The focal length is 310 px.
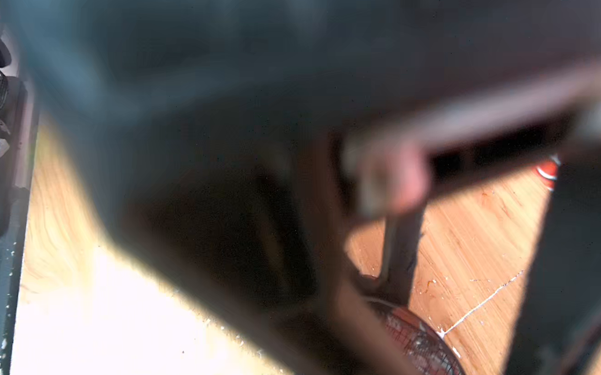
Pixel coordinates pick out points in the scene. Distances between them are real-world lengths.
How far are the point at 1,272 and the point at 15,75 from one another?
0.717ft

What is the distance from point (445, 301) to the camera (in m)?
0.330

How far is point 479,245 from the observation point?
0.394m

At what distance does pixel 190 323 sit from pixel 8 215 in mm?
184

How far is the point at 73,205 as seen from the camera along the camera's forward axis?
30.1 centimetres

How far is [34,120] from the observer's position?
34.7 cm

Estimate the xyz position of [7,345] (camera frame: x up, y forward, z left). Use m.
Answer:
(-0.107, 0.227, 0.209)

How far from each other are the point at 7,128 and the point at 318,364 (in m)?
0.405

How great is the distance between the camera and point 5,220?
279 millimetres

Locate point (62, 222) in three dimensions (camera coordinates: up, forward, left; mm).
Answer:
(-31, 289, 214)

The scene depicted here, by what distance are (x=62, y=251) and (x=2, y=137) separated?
0.131m

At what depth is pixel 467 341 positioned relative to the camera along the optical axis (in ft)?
1.004

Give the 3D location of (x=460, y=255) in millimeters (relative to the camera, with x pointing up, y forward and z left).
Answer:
(-81, 376, -205)

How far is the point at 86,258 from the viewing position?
0.898ft

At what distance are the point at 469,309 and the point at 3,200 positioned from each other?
1.543ft

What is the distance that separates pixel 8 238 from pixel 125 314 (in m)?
0.120

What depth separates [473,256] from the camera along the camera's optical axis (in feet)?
1.247

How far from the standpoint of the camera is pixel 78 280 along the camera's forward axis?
0.861 ft
